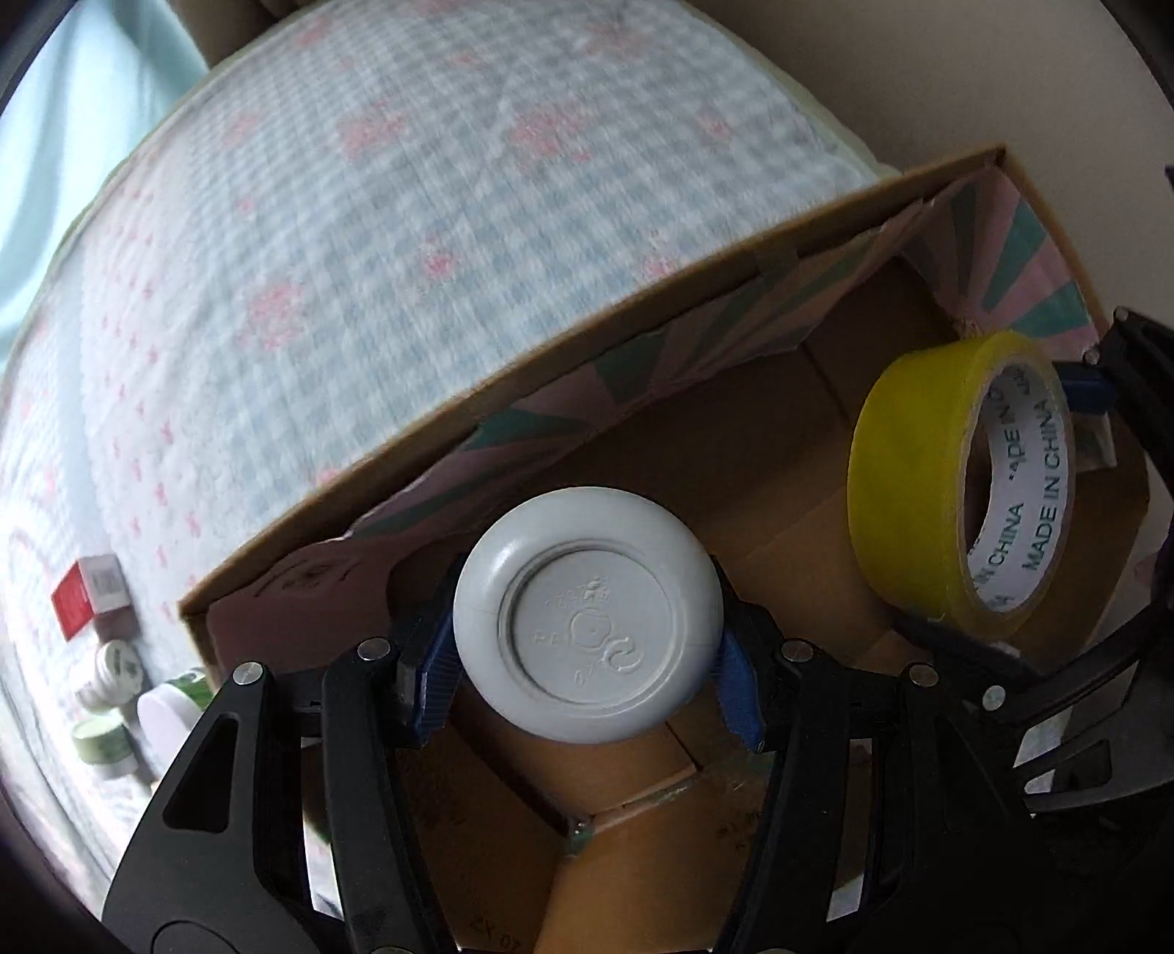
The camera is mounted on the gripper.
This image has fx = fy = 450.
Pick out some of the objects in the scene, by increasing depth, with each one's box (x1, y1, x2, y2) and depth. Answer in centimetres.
1. white bottle: [453, 487, 723, 743], 8.9 cm
2. brown cardboard box: [183, 150, 1148, 954], 17.3 cm

